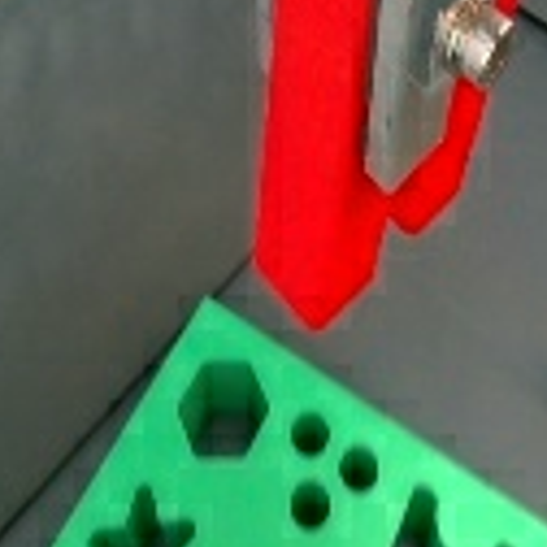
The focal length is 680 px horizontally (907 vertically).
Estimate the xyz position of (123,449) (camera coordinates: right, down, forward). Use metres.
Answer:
(-0.084, 0.075, 0.393)

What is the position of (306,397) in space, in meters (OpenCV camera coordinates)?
(0.020, 0.054, 0.403)

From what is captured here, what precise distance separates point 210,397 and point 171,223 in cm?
9.6

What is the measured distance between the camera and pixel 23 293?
0.426 m

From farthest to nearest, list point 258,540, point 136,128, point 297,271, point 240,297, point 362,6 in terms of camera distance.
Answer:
point 240,297, point 136,128, point 258,540, point 297,271, point 362,6

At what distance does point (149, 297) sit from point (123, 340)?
0.028 m

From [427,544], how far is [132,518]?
0.168 meters

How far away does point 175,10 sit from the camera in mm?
471

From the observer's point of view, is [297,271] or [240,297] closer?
[297,271]

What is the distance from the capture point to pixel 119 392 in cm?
45.8

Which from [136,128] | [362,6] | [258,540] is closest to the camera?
[362,6]

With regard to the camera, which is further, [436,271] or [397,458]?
[436,271]

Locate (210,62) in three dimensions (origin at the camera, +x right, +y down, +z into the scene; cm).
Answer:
(-4.5, -11.3, 48.5)

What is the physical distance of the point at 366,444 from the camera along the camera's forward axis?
15.28 inches

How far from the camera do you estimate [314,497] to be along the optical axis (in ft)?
1.269

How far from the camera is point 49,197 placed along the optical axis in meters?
0.432

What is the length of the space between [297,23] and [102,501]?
298 mm

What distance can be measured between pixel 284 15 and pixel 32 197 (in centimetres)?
33.1

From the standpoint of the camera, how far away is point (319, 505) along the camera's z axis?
39.0 centimetres

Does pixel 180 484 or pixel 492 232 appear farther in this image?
pixel 492 232

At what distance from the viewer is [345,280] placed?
17.3cm

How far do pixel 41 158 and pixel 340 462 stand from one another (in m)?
0.231

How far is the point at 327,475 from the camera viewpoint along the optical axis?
381 mm
